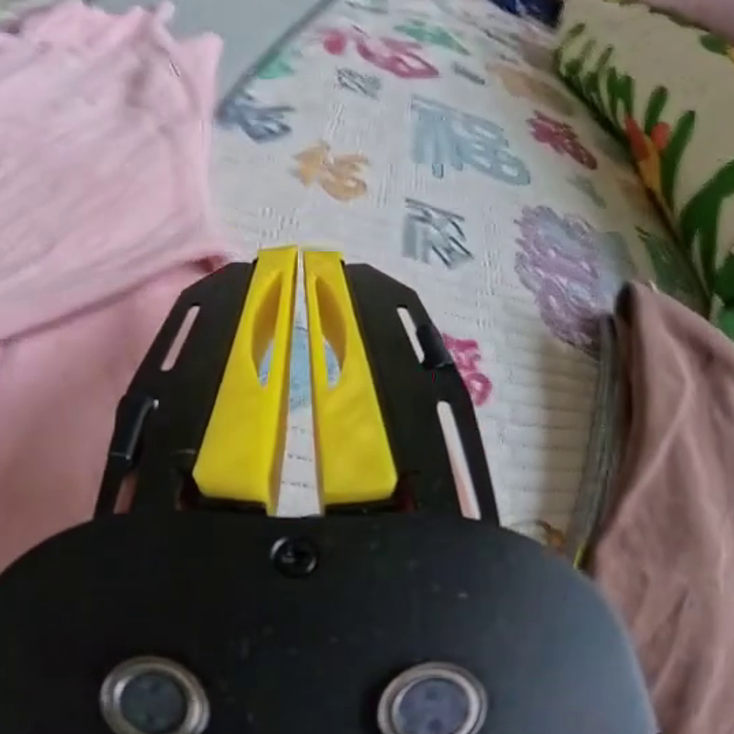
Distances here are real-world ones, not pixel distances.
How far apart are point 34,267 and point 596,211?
2.091 ft

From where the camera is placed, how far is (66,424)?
0.611 feet

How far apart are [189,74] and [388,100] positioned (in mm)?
269

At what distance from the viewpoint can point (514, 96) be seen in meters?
0.592

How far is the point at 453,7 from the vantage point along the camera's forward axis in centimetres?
87.8

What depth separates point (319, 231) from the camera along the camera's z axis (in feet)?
1.011

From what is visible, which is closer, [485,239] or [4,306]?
[4,306]

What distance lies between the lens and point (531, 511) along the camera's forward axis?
10.26 inches

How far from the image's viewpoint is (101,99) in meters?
0.279

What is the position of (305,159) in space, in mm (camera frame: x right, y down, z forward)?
(-58, -205, 344)

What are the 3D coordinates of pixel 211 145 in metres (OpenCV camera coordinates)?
(-0.151, -0.212, 0.312)

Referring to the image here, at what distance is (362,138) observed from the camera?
1.255 feet

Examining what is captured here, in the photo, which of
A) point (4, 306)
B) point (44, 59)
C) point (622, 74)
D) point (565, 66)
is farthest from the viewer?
point (565, 66)

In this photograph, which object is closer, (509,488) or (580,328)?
(509,488)

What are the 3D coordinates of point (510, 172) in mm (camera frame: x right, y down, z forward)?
(193, -234, 440)

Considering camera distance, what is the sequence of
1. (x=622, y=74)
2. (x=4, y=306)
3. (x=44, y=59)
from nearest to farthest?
(x=4, y=306) → (x=44, y=59) → (x=622, y=74)

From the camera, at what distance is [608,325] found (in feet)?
1.172

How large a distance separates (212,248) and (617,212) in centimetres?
55.9

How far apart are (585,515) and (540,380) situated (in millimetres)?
112

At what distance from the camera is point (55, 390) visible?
0.188 metres

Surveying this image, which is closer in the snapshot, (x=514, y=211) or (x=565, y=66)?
(x=514, y=211)

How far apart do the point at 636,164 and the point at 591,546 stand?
29.14 inches

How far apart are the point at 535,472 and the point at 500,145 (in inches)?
16.81
